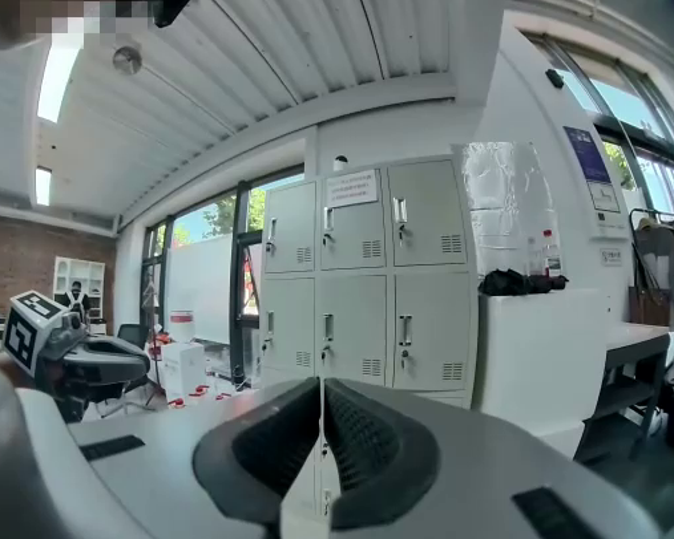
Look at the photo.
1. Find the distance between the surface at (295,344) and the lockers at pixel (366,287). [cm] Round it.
40 centimetres.
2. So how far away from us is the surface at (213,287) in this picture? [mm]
2077 millimetres.
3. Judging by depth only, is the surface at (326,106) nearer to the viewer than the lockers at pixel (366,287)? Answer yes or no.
No.
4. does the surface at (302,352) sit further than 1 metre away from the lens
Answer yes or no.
No.
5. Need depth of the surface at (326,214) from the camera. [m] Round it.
0.88 metres.
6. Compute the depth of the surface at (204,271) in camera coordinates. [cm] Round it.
217 centimetres.
